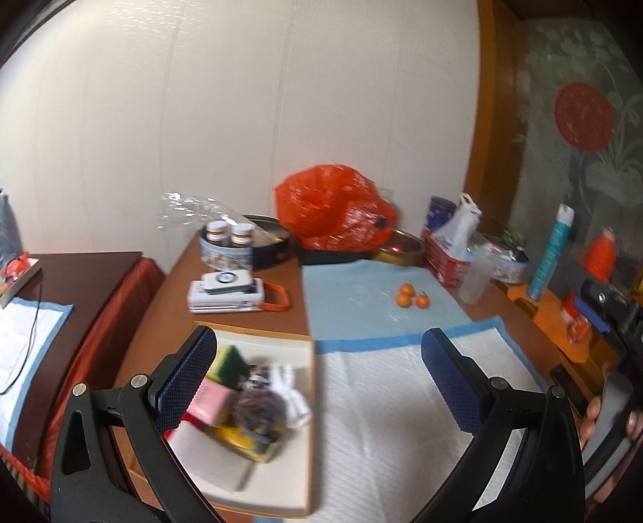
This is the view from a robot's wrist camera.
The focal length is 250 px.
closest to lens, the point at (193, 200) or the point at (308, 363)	point at (308, 363)
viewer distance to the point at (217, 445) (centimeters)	19.6
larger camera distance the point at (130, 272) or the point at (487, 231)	point at (487, 231)
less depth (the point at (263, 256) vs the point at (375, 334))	point at (375, 334)
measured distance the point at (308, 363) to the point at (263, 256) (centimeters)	31.0
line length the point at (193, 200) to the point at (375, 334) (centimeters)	62.4
